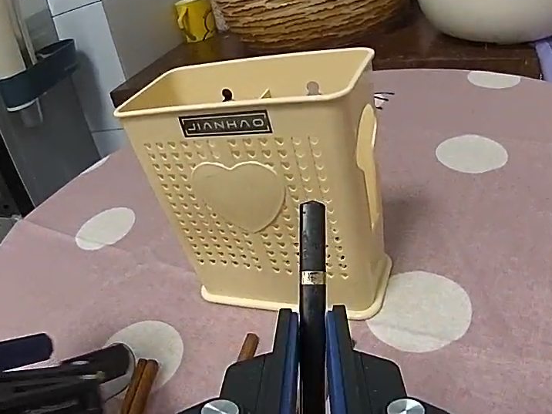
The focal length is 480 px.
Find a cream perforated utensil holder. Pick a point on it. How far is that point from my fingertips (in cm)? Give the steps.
Where the fingertips would meet: pixel (318, 330), depth: about 12.9 cm
Cream perforated utensil holder: pixel (239, 141), depth: about 23.8 cm
Ahead = object depth - fingertip depth = 23.8 - 12.9 = 10.9 cm
Right of the fingertips: about -3.9 cm
Down from the fingertips: about -6.6 cm
Straight-line distance = sqrt(ahead^2 + right^2 + down^2) = sqrt(10.9^2 + (-3.9)^2 + (-6.6)^2) = 13.3 cm
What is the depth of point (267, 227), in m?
0.273
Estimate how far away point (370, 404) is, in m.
0.080
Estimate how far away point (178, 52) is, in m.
1.023
